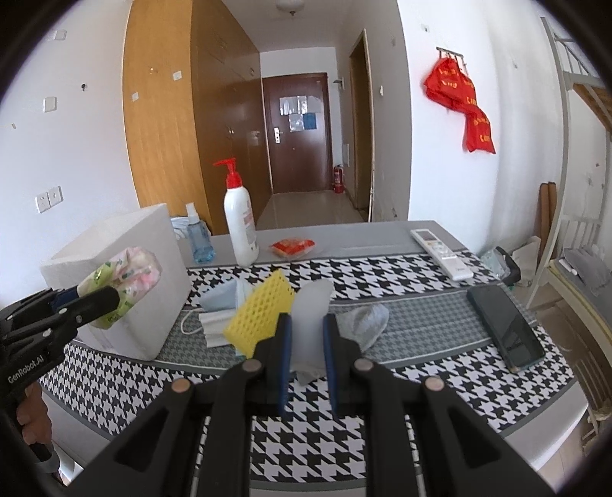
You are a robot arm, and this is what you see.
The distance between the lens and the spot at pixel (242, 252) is 41.8 cm.
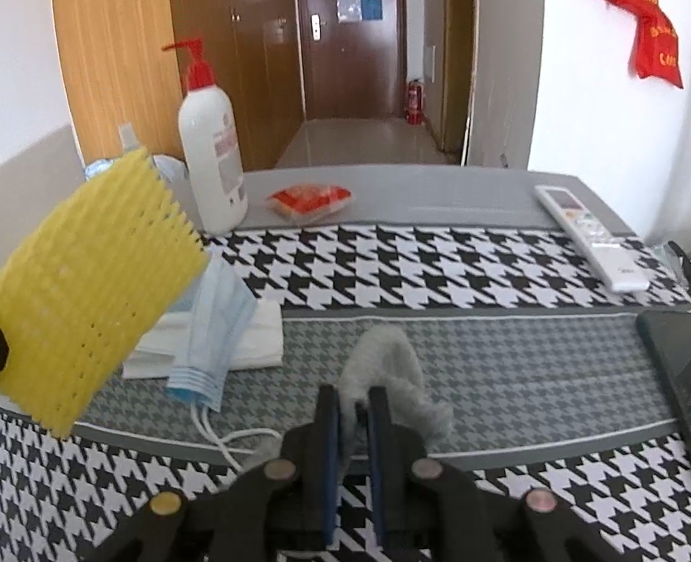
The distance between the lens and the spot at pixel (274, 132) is 253.2 cm.
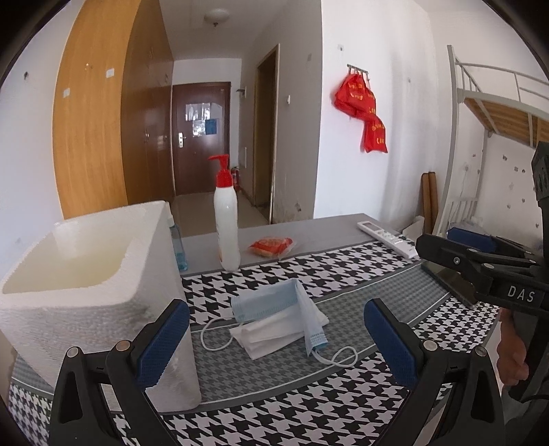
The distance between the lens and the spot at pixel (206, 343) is 23.1 cm.
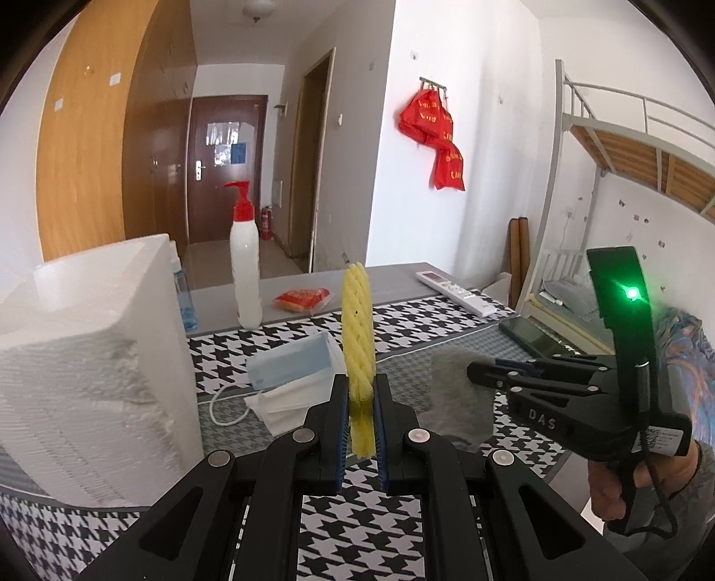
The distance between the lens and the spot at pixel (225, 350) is 31.8 cm.
